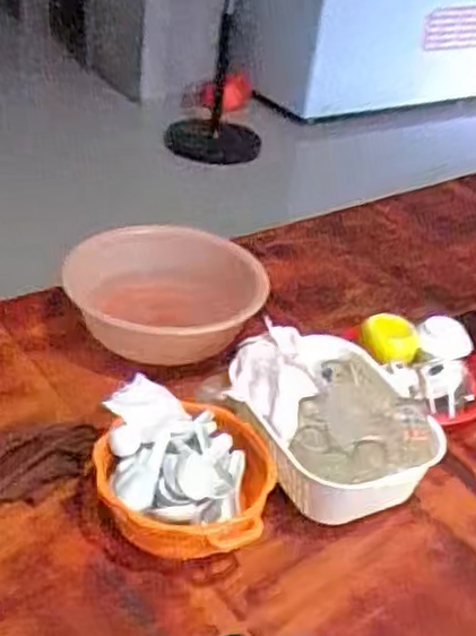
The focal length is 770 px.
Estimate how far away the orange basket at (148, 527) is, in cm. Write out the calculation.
Opposite edges: (94, 479), (276, 479)
Real size ≈ 22.8 cm
Size in pixels = 276 - 94 = 182 px
Depth = focal length · real size / size in pixels = 770 · 22.8 / 182 = 96.5 cm
